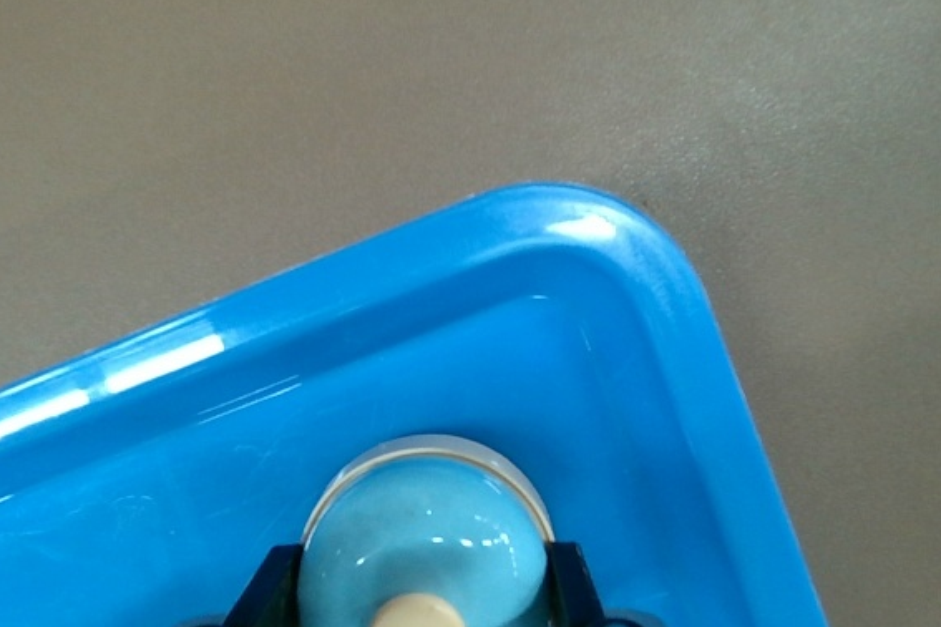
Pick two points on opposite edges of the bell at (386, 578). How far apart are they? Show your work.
Actual size ≈ 5.3 cm
Edge pixels: (299, 575), (545, 584)
Size in pixels = √((545 - 299)² + (584 - 575)²) = 246 px
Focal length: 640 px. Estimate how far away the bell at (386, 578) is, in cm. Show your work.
Depth = focal length × actual size / size in pixels = 640 × 5.3 / 246 = 13.8 cm
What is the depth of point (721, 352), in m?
0.14
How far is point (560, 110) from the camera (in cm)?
16.8
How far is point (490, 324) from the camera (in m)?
0.17
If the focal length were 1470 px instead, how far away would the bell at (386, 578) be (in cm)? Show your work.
Depth = focal length × actual size / size in pixels = 1470 × 5.3 / 246 = 31.7 cm
